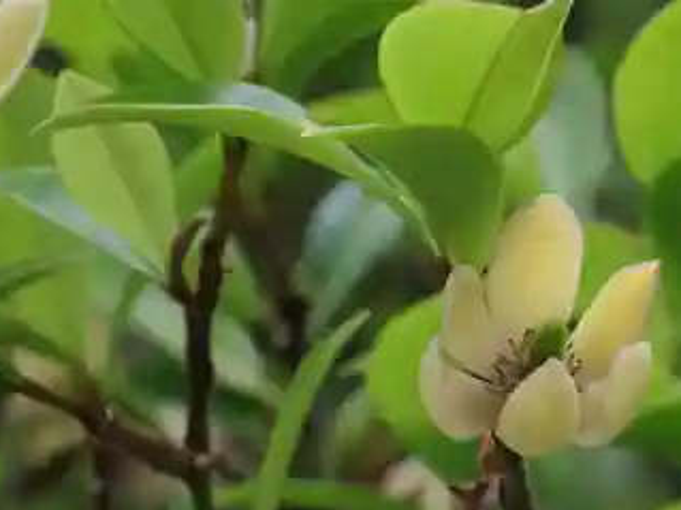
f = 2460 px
the pale yellow flower at <532, 344> real width (cm) = 3.1
the pale yellow flower at <532, 344> distance from viewpoint (cm) = 32.2
the flower petal at <536, 265> width estimate (cm) = 1.1
the flower petal at <536, 265> distance to camera (cm) = 32.2
camera-to-green leaf at <229, 122> distance (cm) = 31.2
